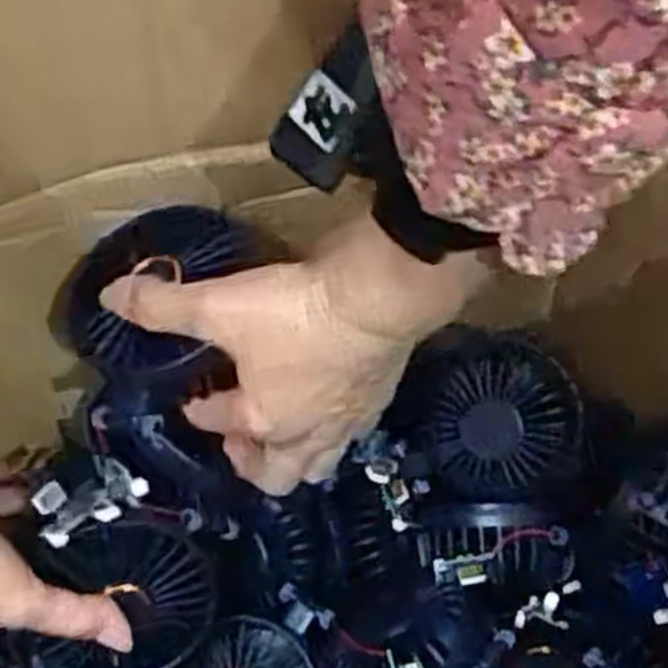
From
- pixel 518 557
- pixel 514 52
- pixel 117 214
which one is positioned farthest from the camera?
pixel 518 557

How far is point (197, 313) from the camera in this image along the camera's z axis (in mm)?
429

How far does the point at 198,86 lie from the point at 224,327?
3.87 inches

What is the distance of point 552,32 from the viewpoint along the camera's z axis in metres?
0.29

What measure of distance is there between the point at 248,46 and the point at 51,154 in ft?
0.30

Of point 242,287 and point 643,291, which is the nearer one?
point 242,287

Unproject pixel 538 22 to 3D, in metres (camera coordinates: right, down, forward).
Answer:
(0.056, -0.085, 0.288)

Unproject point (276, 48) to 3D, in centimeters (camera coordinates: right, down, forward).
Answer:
(-2.3, -11.3, 42.4)

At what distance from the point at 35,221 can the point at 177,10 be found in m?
0.12

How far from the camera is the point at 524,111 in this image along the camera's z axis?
290 mm

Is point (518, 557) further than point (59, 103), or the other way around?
point (518, 557)

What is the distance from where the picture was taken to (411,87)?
0.31 meters

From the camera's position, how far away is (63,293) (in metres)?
0.51

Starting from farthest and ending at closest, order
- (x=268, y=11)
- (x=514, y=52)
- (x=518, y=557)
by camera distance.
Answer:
(x=518, y=557)
(x=268, y=11)
(x=514, y=52)

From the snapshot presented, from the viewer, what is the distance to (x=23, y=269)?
49.0 cm

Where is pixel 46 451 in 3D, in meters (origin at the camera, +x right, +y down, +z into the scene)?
(-0.151, 0.062, 0.561)

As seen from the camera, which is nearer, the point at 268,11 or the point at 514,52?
the point at 514,52

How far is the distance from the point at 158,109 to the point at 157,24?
1.63 inches

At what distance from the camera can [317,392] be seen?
43.0cm

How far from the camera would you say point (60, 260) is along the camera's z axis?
1.629ft

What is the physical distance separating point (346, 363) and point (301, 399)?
2.7cm

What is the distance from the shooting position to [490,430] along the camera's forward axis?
1.769 ft

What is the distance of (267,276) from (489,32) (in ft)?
0.51
